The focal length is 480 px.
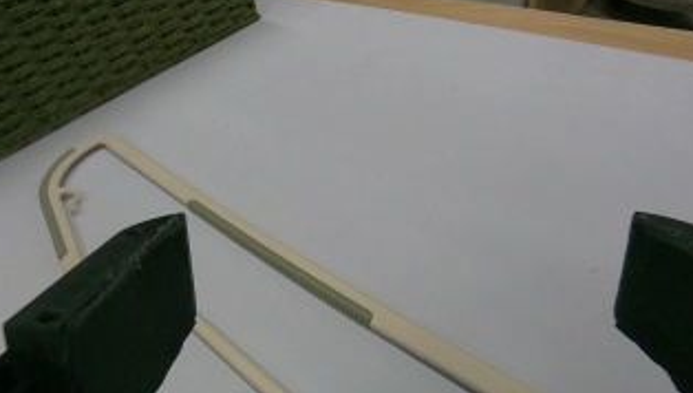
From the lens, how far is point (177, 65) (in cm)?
46.8

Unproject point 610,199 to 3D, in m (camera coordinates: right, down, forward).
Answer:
(0.142, 0.002, 0.253)

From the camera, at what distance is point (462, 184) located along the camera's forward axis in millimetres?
280

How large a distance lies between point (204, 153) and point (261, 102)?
70mm

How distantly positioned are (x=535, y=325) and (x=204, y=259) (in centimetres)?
17.5

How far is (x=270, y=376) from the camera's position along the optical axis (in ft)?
0.69

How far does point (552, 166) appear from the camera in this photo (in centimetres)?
27.9

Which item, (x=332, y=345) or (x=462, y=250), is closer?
(x=332, y=345)

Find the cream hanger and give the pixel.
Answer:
(336,296)

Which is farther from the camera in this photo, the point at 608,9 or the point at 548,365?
the point at 608,9

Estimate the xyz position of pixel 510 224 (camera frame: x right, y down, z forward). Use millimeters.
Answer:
(87, 15, 252)

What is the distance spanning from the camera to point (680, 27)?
153.8cm

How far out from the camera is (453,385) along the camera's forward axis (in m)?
0.19

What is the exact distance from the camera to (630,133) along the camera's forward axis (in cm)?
29.0

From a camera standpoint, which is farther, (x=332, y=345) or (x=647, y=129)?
(x=647, y=129)

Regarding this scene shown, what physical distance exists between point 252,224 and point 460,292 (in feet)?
0.42

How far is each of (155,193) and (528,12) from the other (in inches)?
15.63

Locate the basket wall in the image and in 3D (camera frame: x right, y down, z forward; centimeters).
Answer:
(60, 38), at (-22.6, -12.5, 38.6)

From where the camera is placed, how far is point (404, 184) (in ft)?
0.95
